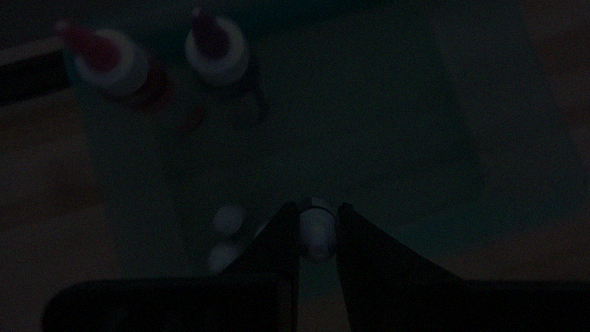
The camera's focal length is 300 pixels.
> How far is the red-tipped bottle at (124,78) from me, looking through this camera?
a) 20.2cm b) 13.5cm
b) 13.5cm
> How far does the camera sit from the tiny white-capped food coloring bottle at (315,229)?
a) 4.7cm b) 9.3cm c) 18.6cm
b) 9.3cm
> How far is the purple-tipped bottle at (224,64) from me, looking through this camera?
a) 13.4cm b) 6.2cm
a) 13.4cm
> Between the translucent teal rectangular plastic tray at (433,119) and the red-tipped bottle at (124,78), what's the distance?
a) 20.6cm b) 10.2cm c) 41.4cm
a) 20.6cm
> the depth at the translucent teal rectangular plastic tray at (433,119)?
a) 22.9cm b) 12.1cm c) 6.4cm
a) 22.9cm
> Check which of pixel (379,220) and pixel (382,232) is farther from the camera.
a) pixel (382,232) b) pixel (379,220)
b) pixel (379,220)
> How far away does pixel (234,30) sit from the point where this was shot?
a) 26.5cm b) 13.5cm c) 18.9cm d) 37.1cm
b) 13.5cm
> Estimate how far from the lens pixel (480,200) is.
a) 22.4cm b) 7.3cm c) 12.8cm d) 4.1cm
a) 22.4cm
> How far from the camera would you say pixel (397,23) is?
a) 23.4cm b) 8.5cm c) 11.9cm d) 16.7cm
a) 23.4cm
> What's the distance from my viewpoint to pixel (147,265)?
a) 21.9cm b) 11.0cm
a) 21.9cm
